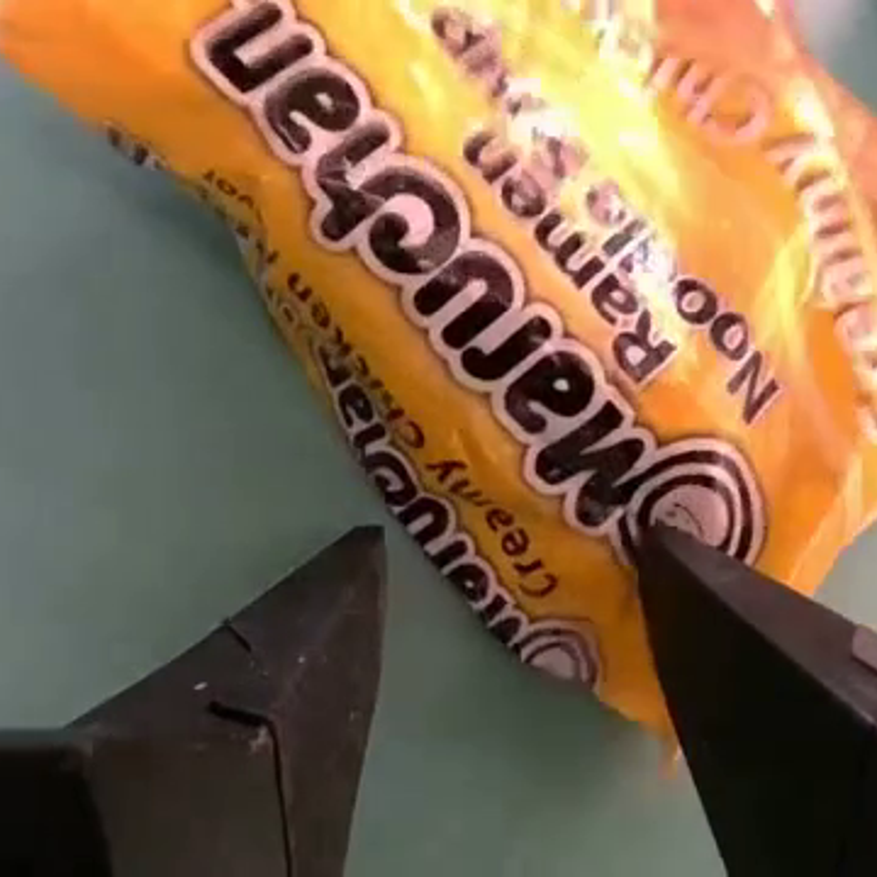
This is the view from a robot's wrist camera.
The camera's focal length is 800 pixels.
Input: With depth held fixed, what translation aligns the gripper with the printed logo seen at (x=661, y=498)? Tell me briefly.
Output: Move the gripper 0.6 inches right and 0.5 inches up.
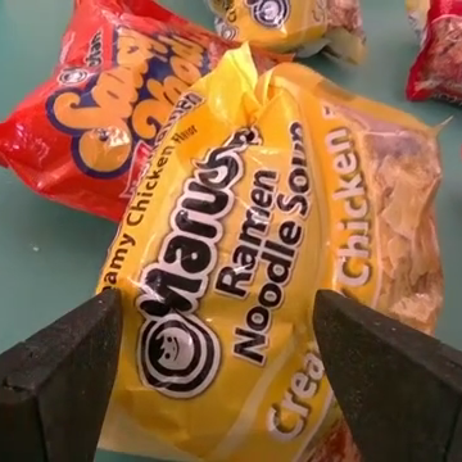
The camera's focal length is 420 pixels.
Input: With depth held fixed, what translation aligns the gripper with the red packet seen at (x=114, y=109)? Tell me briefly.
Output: Move the gripper 1.3 inches left and 1.8 inches up.
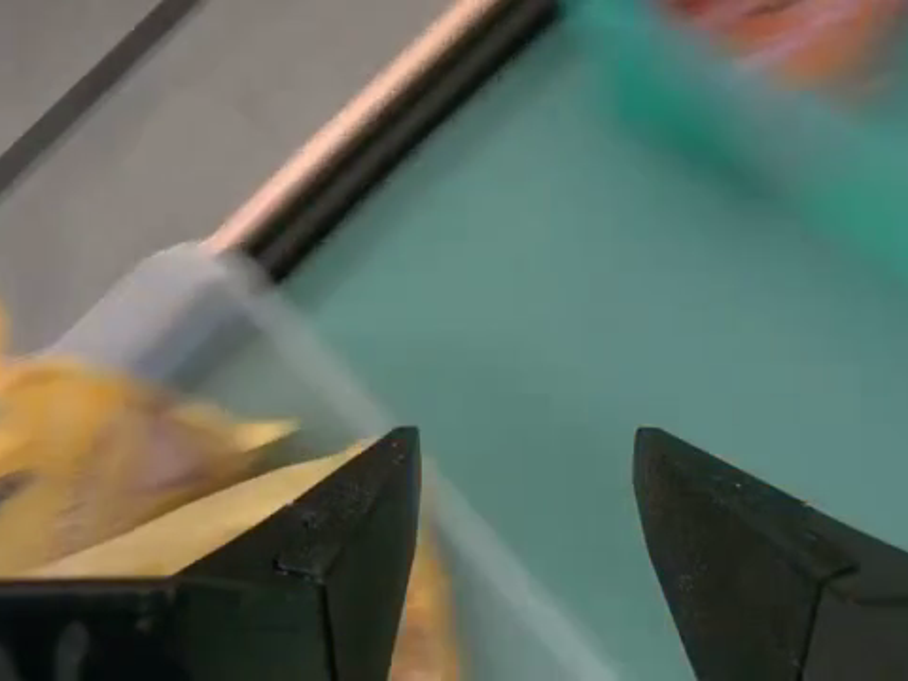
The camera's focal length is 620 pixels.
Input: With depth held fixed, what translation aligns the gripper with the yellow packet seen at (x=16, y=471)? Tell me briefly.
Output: Move the gripper 5.0 inches left and 1.1 inches down.
